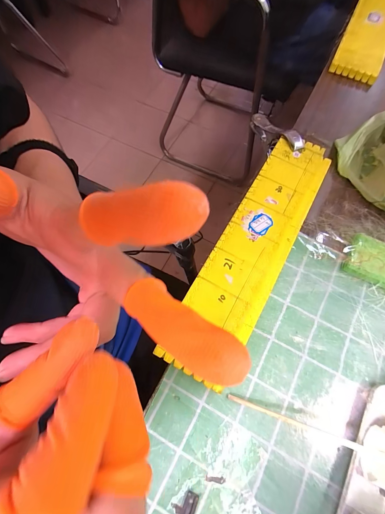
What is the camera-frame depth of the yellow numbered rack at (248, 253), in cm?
29.1
